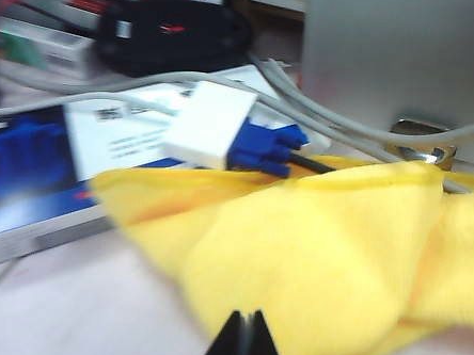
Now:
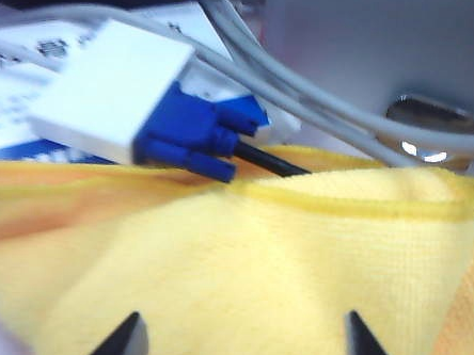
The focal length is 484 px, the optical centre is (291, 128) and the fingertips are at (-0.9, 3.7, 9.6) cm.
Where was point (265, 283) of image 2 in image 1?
[314, 233]
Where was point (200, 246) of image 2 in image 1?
[272, 216]
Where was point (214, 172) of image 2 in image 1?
[276, 171]
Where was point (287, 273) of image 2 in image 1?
[327, 228]
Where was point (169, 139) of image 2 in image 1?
[247, 152]
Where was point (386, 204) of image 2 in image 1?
[385, 179]
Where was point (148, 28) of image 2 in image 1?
[226, 84]
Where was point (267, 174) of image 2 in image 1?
[311, 172]
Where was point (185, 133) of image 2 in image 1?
[256, 148]
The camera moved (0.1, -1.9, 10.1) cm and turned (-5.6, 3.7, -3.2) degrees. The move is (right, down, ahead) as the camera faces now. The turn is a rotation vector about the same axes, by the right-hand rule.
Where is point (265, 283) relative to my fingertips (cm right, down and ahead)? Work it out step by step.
Same point in image 1: (314, 233)
Lens distortion: small
Without the rotation = (314, 233) rotated by (5.6, -3.7, 3.2) degrees = (278, 185)
Shift in y = 185 - 283 = -98 px
Pixels from centre = 185 - 128 = 57 px
Depth = (focal length × move down - pixels from centre × move ahead) / shift = (484 × (-1.9) - 57 × 10.1) / (-98) = (-919.6 - 575.7) / (-98) = -1495.3 / (-98) = 15.3 cm
Right of the camera = (x - centre x) × depth / focal length = (265 - 291) × 15.3 / 484 = -0.8 cm
Down from the camera = (y - centre y) × depth / focal length = (283 - 128) × 15.3 / 484 = 4.9 cm
From the fingertips = (right, down, depth) - fingertips = (-0.8, 4.9, 15.3) - (-0.9, 3.7, 9.6) = (0.1, 1.2, 5.7) cm
If I closed now, would that point be between the fingertips? no
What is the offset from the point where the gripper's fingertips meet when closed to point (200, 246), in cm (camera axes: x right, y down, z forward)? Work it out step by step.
Same point in image 1: (272, 216)
Lens distortion: small
Without the rotation = (272, 216) rotated by (5.6, -3.7, 3.2) degrees = (237, 166)
Shift in y = 166 - 246 = -80 px
Pixels from centre = 166 - 128 = 38 px
Depth = (focal length × move down - pixels from centre × move ahead) / shift = (484 × (-1.9) - 38 × 10.1) / (-80) = (-919.6 - 383.8) / (-80) = -1303.4 / (-80) = 16.3 cm
Right of the camera = (x - centre x) × depth / focal length = (200 - 291) × 16.3 / 484 = -3.1 cm
Down from the camera = (y - centre y) × depth / focal length = (246 - 128) × 16.3 / 484 = 4.0 cm
From the fingertips = (right, down, depth) - fingertips = (-3.1, 4.0, 16.3) - (-0.9, 3.7, 9.6) = (-2.2, 0.3, 6.7) cm
If I closed now, would that point be between the fingertips? no
